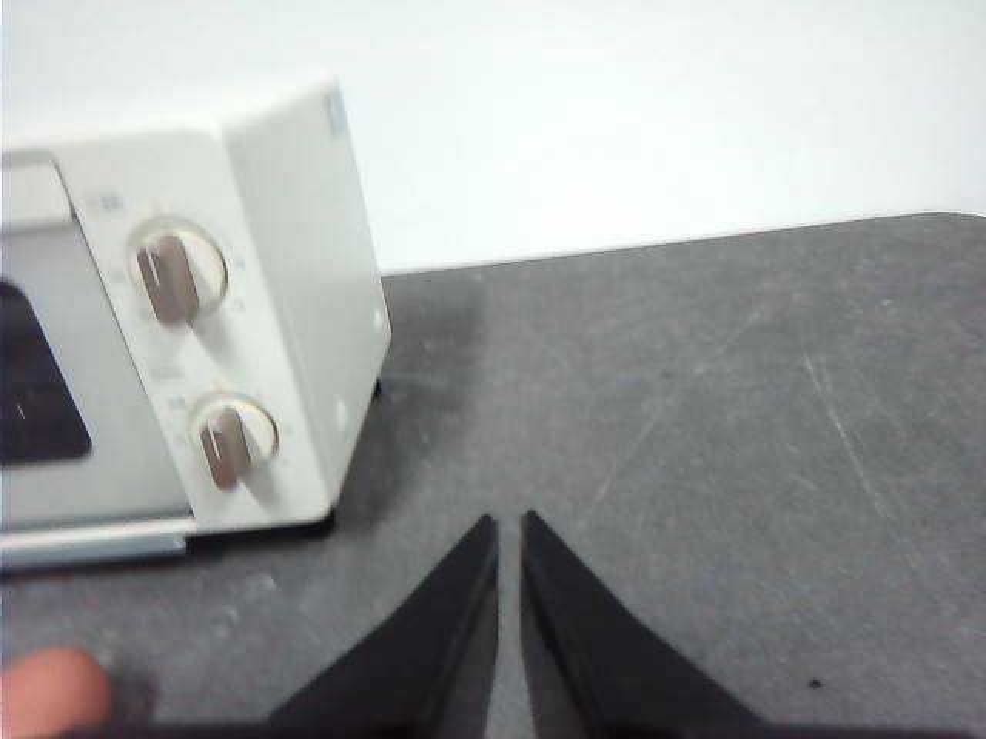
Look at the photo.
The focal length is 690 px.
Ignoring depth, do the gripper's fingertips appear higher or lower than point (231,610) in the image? Higher.
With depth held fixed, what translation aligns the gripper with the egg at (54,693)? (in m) Left: 0.159 metres and down: 0.123 metres.
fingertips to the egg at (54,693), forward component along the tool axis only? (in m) 0.081 metres.
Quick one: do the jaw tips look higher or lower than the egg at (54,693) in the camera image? Higher.
